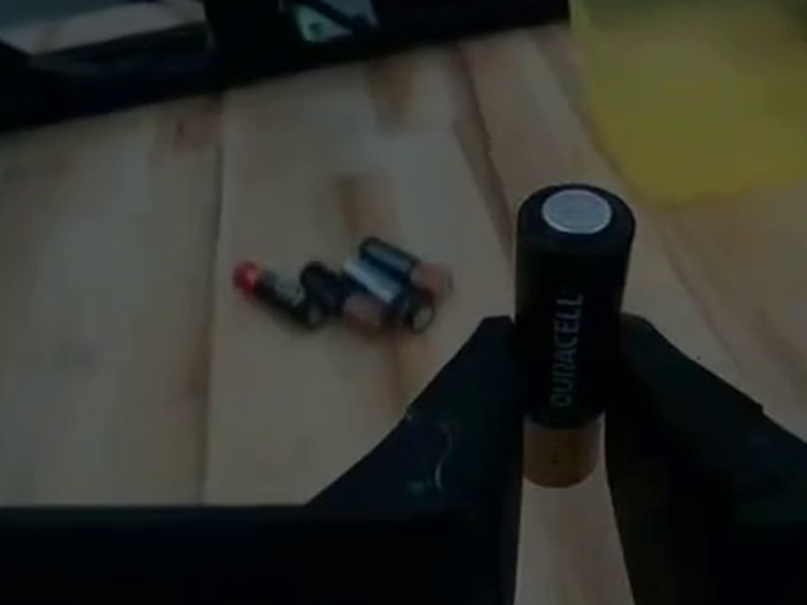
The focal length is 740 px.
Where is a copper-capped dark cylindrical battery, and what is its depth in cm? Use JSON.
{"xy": [418, 271], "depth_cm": 32.6}
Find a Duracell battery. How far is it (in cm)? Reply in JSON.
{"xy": [576, 221], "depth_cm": 8.5}
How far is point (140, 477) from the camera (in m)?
0.27
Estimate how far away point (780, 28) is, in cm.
45.5
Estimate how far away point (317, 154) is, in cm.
42.5
